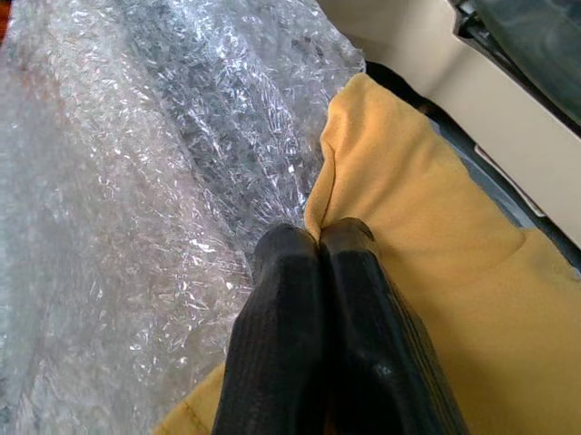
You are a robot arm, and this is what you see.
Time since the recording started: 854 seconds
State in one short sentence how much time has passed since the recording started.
854 seconds have passed since the recording started.

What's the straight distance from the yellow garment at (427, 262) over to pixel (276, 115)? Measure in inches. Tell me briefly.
The segment joining the yellow garment at (427, 262) and pixel (276, 115) has a length of 2.5 inches.

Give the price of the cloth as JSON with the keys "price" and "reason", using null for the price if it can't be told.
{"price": null, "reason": "the photo doesn't show what the cloth cost"}

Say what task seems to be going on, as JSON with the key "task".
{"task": "gripping or handling a piece of fabric"}

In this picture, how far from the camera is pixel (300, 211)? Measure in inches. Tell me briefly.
Seen from the camera, pixel (300, 211) lies at a depth of 4.3 inches.

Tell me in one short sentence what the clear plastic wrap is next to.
The clear plastic wrap is next to the yellow cloth.

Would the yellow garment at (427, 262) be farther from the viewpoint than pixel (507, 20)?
Nope.

